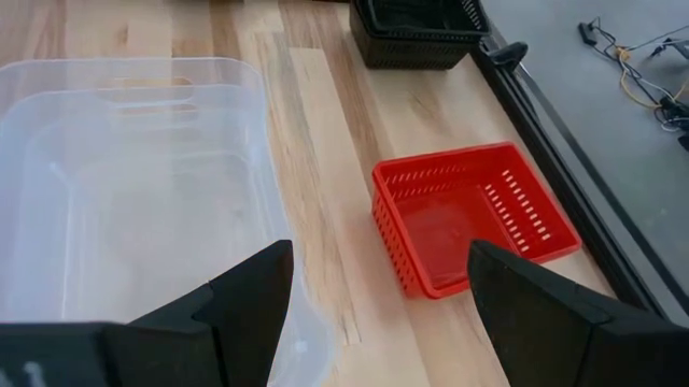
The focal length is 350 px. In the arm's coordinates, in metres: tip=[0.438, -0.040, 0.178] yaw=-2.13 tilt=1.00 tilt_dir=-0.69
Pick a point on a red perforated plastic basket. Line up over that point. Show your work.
Red perforated plastic basket: at (474, 216)
Going straight down, the gripper lands at: (310, 365)
Offset right in the picture ≈ 0.154 m
Offset up in the picture ≈ 0.141 m
Picture right, in the arm's axes = (cos(yaw), sin(yaw)) = (cos(-2.13), sin(-2.13)) = (-0.531, -0.848)
Picture up, in the arm's axes = (-sin(yaw), cos(yaw)) = (0.848, -0.531)
Move = offset right * picture right + offset up * picture up = 0.154 * (-0.531, -0.848) + 0.141 * (0.848, -0.531) = (0.038, -0.205) m
Target = tip + move = (0.438, -0.040) + (0.038, -0.205) = (0.476, -0.245) m
Distance to move = sqrt(0.038^2 + (-0.205)^2) = 0.208 m
Lined up before the move (within 0.02 m)? 0.208 >= 0.02, so no
